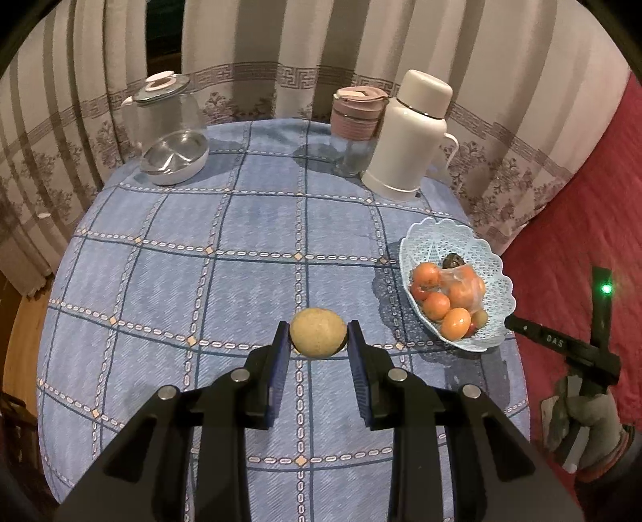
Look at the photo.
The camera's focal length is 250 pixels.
Prompt: Check whether the distance from the camera to the spot at pixel <429, 144> is below 20 cm.
Response: Nope

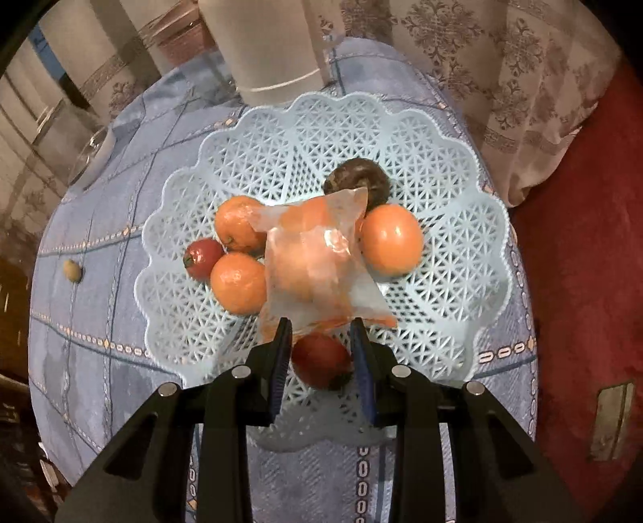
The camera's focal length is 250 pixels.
Prompt: Check whether the distance from the camera to the spot at pixel <303, 248> is below 5 cm.
Response: Nope

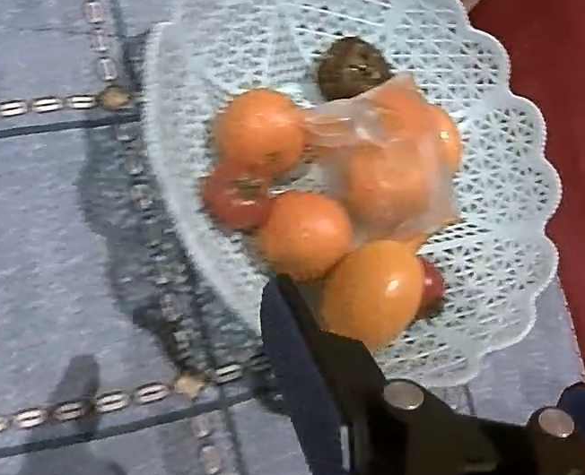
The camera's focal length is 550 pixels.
Prompt: Check whether the distance from the camera to the spot at pixel <298, 332> is below 7 cm.
Response: Nope

